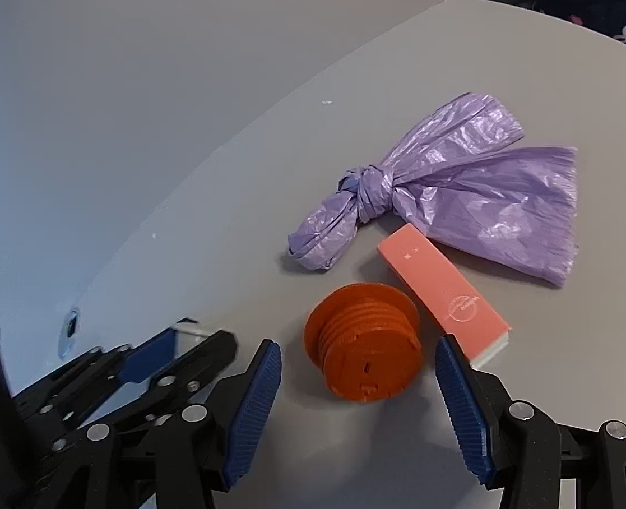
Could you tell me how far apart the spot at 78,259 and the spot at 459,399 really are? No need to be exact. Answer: 40 centimeters
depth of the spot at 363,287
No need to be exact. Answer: 12 centimeters
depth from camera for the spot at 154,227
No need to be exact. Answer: 32 centimeters
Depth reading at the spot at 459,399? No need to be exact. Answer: 8 centimeters
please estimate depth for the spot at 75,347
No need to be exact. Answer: 31 centimeters
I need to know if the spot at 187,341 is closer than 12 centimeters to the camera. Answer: nope
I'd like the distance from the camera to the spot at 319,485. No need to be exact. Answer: 13 centimeters
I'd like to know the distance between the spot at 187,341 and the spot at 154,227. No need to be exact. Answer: 18 centimeters
